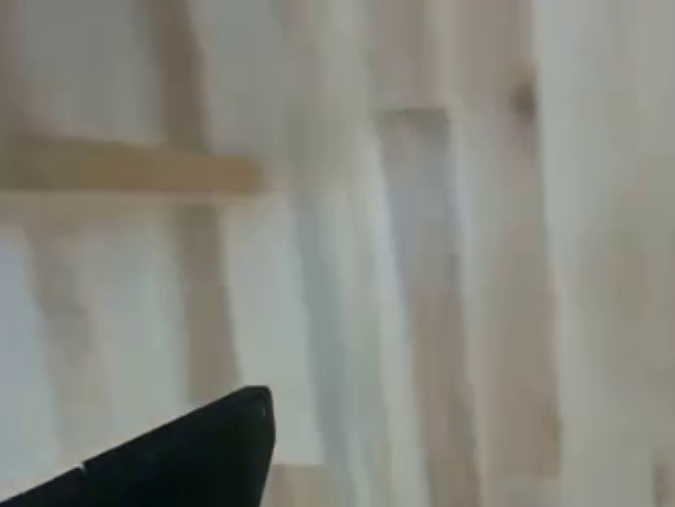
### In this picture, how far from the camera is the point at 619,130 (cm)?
Around 27.2cm

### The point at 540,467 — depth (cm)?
Around 29.5cm

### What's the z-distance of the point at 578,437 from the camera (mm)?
Around 287mm

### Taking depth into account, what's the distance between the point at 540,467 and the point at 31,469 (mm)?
Around 301mm

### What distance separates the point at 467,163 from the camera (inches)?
Around 11.8in

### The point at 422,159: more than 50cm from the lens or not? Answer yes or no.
No

